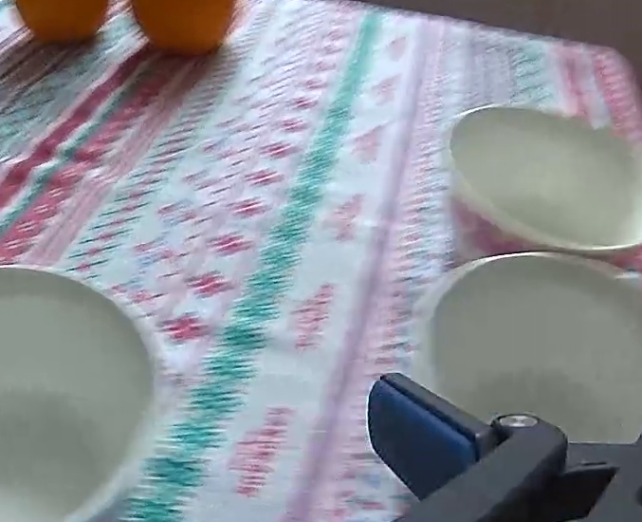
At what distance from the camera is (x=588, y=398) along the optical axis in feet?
0.81

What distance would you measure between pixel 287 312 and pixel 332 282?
0.03 meters

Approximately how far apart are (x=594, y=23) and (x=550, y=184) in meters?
0.85

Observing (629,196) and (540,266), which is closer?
(540,266)

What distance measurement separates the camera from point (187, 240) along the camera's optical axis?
1.060 ft

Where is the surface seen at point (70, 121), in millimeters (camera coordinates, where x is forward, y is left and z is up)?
(397, 148, 84)

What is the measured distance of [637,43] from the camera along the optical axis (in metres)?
1.04

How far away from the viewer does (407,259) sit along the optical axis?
0.33 meters

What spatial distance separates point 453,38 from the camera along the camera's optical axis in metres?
0.53

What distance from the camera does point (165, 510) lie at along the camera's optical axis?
21.8 cm

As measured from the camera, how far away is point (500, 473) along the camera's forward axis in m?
0.09

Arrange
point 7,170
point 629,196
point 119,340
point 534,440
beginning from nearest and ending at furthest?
point 534,440 < point 119,340 < point 629,196 < point 7,170

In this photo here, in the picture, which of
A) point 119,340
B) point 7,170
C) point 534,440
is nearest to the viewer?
point 534,440

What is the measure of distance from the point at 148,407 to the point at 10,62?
0.36 m

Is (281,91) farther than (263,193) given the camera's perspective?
Yes

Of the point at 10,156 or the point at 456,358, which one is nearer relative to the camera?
the point at 456,358

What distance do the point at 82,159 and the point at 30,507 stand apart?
0.22 meters

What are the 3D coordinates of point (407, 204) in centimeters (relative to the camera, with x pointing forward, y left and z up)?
(35.7, -4.4, 2.8)

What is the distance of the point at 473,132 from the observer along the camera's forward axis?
323 millimetres

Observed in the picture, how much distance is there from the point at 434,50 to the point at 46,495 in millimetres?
411

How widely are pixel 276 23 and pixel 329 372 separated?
33.5 centimetres

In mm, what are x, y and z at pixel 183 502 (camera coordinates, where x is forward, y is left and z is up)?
(221, 42, -80)

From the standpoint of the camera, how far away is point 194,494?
0.735ft
